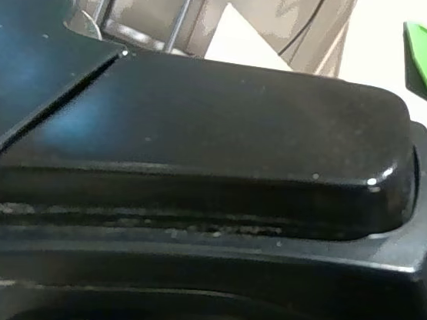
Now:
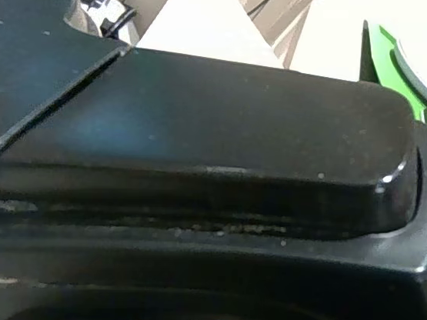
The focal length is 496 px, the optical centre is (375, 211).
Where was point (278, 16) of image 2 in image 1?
[322, 36]
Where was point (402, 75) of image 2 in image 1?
out of view
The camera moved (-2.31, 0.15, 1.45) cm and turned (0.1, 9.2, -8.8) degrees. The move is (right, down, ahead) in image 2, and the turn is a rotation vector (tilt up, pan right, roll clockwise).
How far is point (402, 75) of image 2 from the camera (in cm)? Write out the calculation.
Same point in image 1: out of view, so can't triangulate
Depth by eye ≈ 89.2 cm
